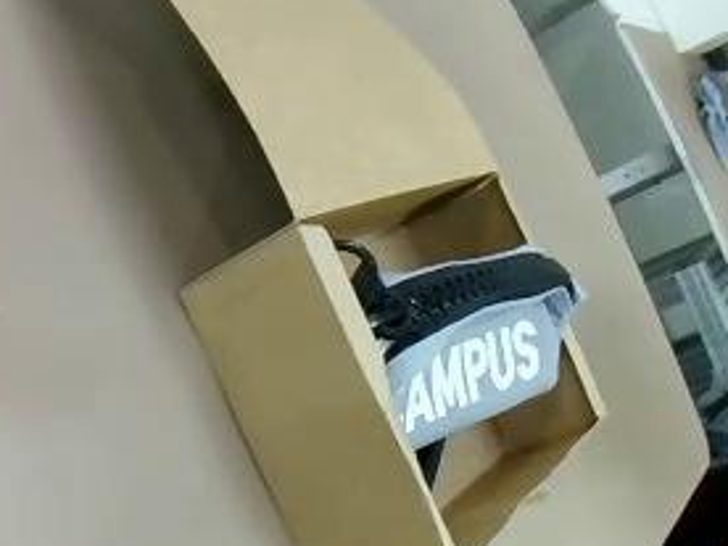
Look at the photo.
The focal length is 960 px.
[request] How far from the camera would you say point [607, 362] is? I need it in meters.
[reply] The depth is 0.874 meters.
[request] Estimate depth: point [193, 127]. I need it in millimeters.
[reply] Its depth is about 545 millimeters.
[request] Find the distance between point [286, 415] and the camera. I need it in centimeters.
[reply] It's roughly 46.1 centimeters from the lens.
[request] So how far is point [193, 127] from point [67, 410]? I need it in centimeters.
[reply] My estimate is 20.7 centimeters.
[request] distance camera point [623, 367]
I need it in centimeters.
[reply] That's 89.6 centimeters.
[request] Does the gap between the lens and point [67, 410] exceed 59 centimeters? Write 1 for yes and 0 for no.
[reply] 0
